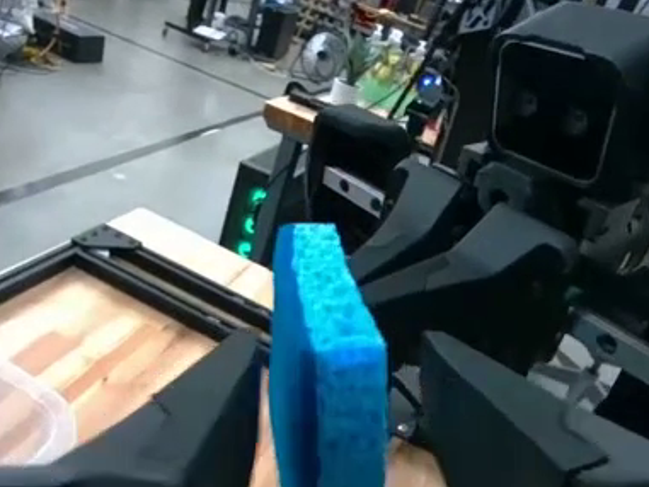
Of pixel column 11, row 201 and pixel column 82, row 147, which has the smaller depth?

pixel column 11, row 201

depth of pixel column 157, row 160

about 2.86 m

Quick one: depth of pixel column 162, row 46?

about 4.61 m

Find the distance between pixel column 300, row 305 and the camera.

about 0.11 m

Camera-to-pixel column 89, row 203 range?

about 2.29 m

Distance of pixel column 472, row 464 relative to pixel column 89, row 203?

about 2.43 m

